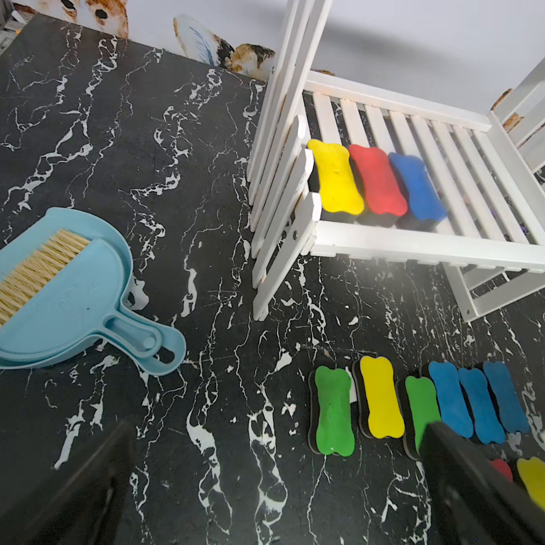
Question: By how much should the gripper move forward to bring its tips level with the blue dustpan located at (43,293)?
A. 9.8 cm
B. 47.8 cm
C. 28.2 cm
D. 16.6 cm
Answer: D

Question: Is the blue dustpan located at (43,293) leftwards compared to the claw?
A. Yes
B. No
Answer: A

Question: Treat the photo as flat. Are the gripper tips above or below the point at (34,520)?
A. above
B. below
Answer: A

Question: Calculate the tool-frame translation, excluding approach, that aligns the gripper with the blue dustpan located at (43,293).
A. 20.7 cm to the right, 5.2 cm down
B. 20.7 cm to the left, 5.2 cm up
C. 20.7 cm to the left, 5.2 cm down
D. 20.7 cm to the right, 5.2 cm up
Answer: C

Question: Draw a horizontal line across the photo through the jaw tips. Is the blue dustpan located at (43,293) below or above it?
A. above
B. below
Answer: A

